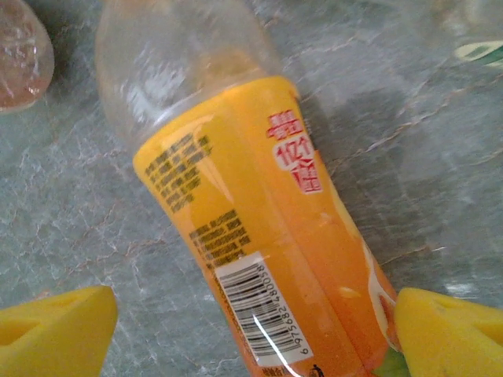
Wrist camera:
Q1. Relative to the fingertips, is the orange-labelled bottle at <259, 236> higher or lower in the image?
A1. higher

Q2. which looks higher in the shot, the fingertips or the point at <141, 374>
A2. the fingertips

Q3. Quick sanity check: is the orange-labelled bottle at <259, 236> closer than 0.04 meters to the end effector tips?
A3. yes

